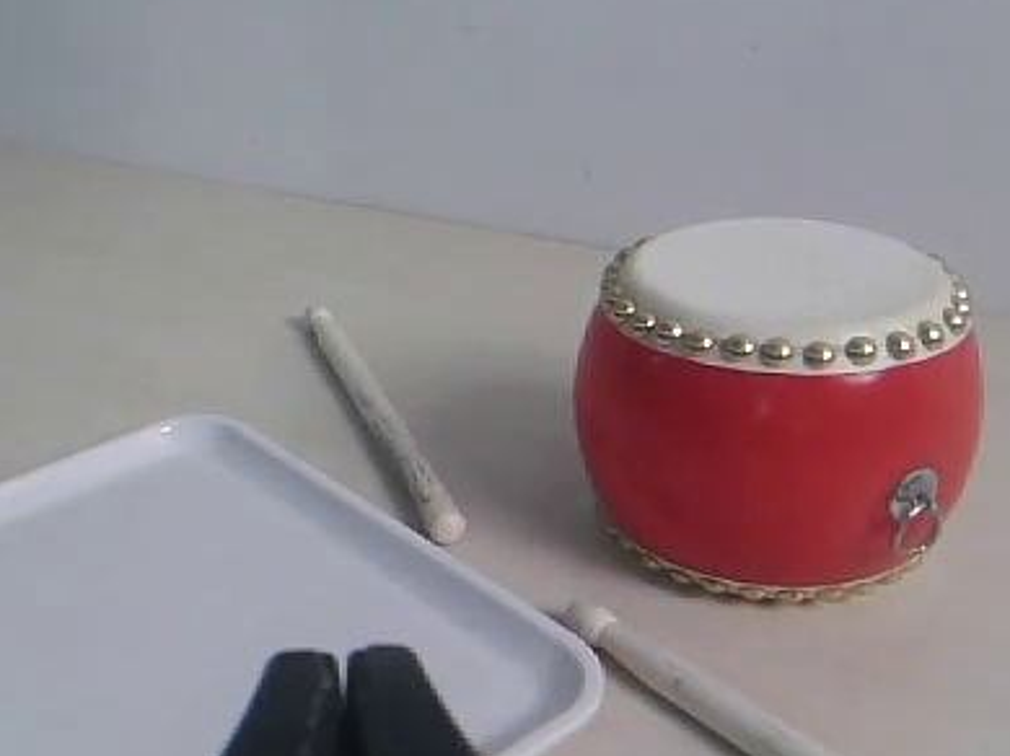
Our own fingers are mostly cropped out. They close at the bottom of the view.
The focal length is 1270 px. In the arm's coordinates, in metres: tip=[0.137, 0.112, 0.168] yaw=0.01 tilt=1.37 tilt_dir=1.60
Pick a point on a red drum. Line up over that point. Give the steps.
Red drum: at (775, 407)
Spot straight below the gripper: below the image
Error right in the image ≈ 0.139 m
Error up in the image ≈ 0.261 m
Image right, in the arm's axes = (cos(yaw), sin(yaw)) = (cos(0.01), sin(0.01)) = (1.000, 0.010)
Image up, in the arm's axes = (-sin(yaw), cos(yaw)) = (-0.010, 1.000)
Move = error right × image right + error up × image up = 0.139 × (1.000, 0.010) + 0.261 × (-0.010, 1.000) = (0.136, 0.262) m
New position = tip + move = (0.137, 0.112) + (0.136, 0.262) = (0.273, 0.374) m
Length of the move = √(0.136² + 0.262²) = 0.295 m
Lined up already (within 0.02 m)? 0.295 ≥ 0.02, so no
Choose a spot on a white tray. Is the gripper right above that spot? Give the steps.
White tray: at (156, 633)
Spot straight below the gripper: below the image
Error right in the image ≈ -0.070 m
Error up in the image ≈ 0.262 m
Image right, in the arm's axes = (cos(yaw), sin(yaw)) = (cos(0.01), sin(0.01)) = (1.000, 0.010)
Image up, in the arm's axes = (-sin(yaw), cos(yaw)) = (-0.010, 1.000)
Move = error right × image right + error up × image up = -0.070 × (1.000, 0.010) + 0.262 × (-0.010, 1.000) = (-0.073, 0.261) m
New position = tip + move = (0.137, 0.112) + (-0.073, 0.261) = (0.064, 0.373) m
Length of the move = √((-0.073)² + 0.261²) = 0.271 m
Lined up (within 0.02 m)? 0.271 ≥ 0.02, so no
